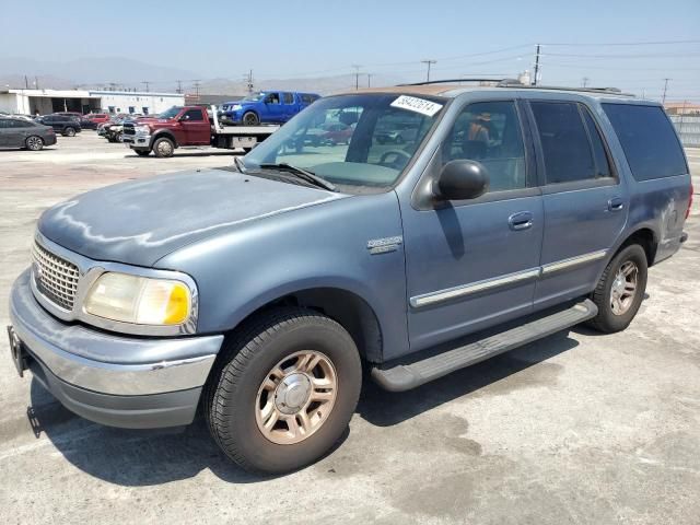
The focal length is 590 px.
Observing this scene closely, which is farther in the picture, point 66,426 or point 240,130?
point 240,130

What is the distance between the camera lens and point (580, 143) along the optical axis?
4.15 m

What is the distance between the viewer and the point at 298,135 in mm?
3932

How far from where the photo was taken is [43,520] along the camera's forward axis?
8.21ft

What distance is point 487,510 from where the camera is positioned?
265cm

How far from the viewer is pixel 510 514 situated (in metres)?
2.62

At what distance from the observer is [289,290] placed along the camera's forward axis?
8.57 feet

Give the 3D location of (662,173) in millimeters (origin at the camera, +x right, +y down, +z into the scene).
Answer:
(2594, -740, 4891)

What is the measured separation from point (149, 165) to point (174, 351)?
17717 millimetres

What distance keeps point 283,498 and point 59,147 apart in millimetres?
30017

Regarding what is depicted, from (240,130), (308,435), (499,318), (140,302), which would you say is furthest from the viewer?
(240,130)

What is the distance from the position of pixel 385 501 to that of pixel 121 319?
1420mm

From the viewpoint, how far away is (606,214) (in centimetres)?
424

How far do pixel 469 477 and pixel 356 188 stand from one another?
1567mm

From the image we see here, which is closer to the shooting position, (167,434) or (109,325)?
(109,325)

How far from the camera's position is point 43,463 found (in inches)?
115

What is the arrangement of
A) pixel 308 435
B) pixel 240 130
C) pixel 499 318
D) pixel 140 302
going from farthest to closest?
pixel 240 130
pixel 499 318
pixel 308 435
pixel 140 302

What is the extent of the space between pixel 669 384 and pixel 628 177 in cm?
154

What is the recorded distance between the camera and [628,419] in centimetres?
351

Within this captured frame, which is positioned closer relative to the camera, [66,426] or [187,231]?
[187,231]

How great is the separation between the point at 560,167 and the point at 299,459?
2539mm

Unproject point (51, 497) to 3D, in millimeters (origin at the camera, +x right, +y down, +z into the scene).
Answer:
(-1346, 1059, 2658)

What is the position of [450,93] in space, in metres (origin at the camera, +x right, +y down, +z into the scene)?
(0.59, -1.00, 3.47)
